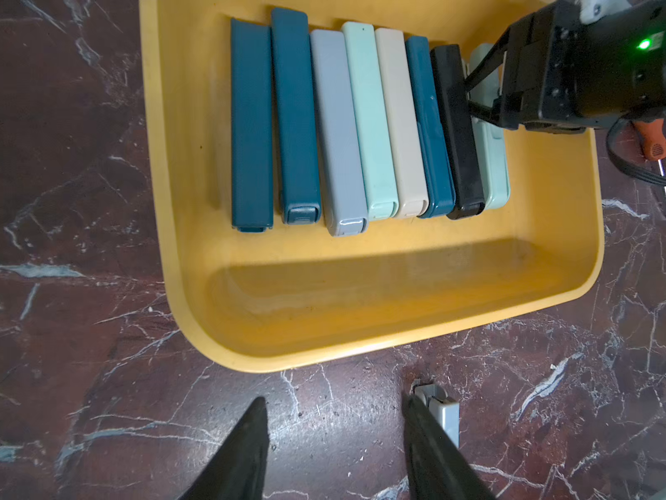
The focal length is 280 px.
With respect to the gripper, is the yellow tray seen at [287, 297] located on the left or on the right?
I'm going with left.

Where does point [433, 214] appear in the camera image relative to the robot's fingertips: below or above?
In the camera image, point [433, 214] is above the robot's fingertips.

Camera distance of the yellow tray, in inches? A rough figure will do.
Somewhere near 9 inches.

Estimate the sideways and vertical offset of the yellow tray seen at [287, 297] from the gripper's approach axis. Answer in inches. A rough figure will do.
Shift 1 inch left and 2 inches down.

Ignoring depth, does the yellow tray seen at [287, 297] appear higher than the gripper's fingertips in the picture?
Yes.

